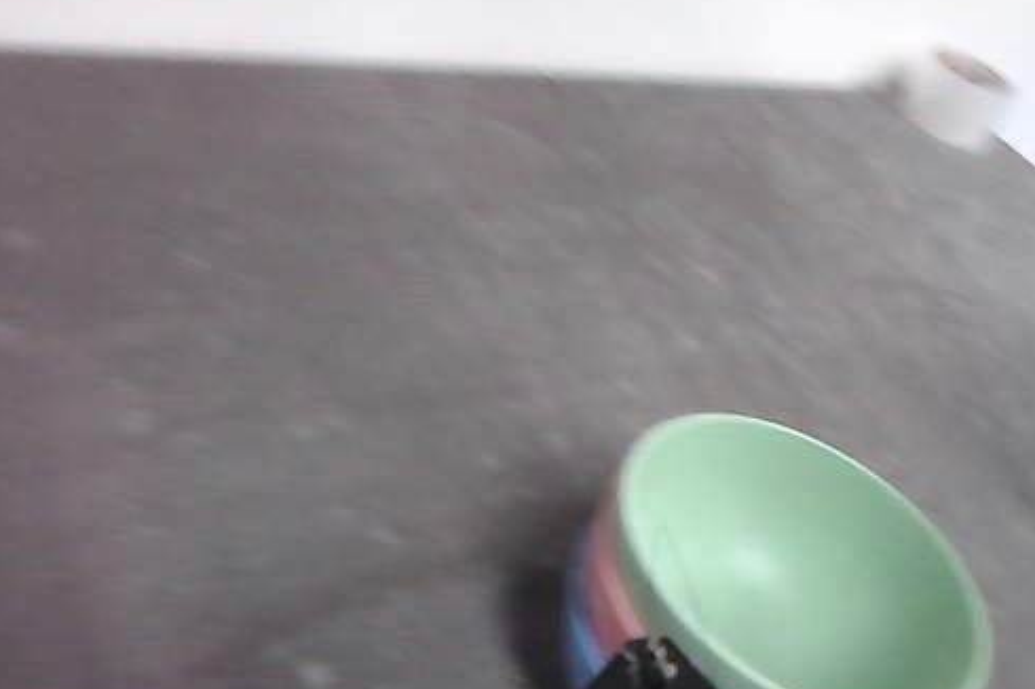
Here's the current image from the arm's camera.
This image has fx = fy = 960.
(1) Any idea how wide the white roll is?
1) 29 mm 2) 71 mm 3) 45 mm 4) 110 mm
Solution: 4) 110 mm
